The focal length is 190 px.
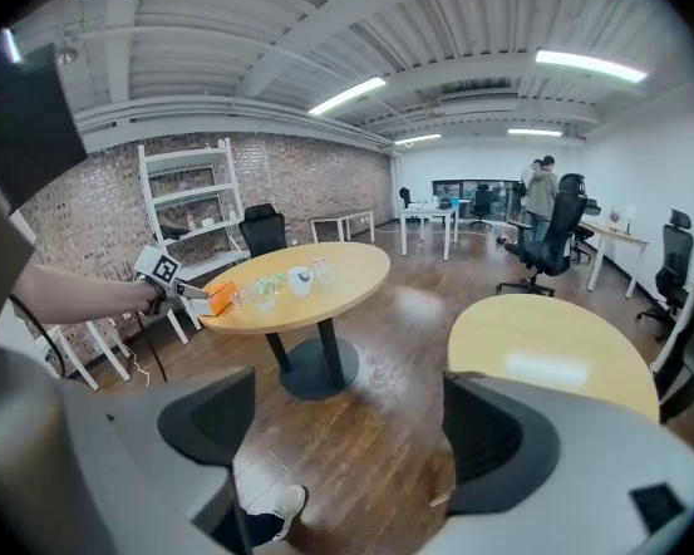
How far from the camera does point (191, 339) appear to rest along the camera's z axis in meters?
1.613

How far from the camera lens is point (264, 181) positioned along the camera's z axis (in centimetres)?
279.6

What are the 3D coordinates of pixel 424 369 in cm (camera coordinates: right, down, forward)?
(50.6, 59.9, 110.7)

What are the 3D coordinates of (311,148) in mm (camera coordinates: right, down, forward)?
(-713, -2621, 3400)

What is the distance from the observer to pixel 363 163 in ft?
15.674

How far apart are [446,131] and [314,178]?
157.49 inches

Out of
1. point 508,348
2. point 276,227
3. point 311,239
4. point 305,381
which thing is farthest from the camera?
point 311,239

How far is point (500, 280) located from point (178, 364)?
3.538 metres

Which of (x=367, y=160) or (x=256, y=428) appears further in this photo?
(x=367, y=160)

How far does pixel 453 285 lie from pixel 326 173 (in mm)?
3407

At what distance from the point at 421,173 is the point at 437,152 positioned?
0.821 m

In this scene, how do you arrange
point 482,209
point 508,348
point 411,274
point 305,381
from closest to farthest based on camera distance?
point 508,348
point 305,381
point 411,274
point 482,209

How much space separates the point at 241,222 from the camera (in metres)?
1.903

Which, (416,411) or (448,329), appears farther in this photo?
(448,329)

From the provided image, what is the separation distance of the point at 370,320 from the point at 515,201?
18.262 feet

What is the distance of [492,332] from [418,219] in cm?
622.5

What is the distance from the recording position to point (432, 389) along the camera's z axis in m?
0.964

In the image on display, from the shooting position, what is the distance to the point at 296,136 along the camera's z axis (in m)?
3.056

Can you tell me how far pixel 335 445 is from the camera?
756 mm

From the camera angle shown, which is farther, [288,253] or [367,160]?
[367,160]

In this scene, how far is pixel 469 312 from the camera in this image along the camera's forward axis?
19.51 inches

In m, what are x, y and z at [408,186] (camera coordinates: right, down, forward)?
(2.013, -2.989, 5.716)

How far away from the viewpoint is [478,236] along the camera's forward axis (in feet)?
12.313
